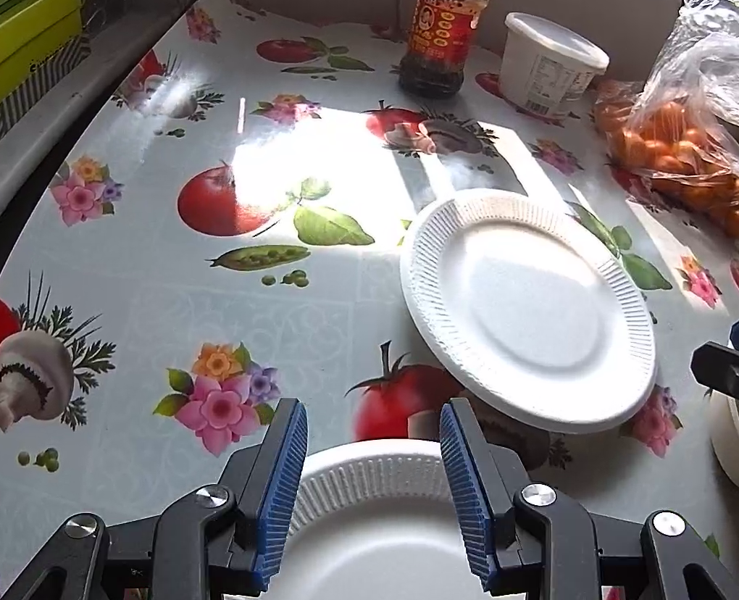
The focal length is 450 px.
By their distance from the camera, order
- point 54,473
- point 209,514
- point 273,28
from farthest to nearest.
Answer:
1. point 273,28
2. point 54,473
3. point 209,514

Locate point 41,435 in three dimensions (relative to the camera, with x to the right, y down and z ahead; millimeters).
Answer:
(-162, 67, 168)

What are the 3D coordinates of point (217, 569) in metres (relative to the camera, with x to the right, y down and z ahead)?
(-0.027, 0.047, 0.064)

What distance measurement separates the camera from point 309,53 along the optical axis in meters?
0.43

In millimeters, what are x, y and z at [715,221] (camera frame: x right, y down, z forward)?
(387, -87, 381)

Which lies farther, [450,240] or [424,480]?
[450,240]

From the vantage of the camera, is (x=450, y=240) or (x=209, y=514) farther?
(x=450, y=240)

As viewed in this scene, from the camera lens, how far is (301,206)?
28.1 cm

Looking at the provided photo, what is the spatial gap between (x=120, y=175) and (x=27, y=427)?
0.18 m

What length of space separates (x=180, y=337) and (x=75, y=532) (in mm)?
159

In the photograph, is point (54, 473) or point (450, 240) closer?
point (54, 473)

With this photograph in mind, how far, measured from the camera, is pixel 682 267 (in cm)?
32.2

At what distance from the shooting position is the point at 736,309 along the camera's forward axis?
1.008 feet

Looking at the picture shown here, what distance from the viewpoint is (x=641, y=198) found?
0.37 meters

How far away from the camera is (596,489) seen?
198 mm

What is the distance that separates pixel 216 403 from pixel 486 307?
15.6cm

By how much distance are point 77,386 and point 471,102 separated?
41.9cm

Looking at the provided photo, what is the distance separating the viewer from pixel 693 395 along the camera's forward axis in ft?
0.80

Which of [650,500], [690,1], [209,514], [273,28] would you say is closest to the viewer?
[209,514]

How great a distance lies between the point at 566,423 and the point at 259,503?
0.17m

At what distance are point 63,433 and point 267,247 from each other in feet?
0.51

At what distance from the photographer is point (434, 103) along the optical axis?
1.307 feet

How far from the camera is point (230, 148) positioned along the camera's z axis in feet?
1.00
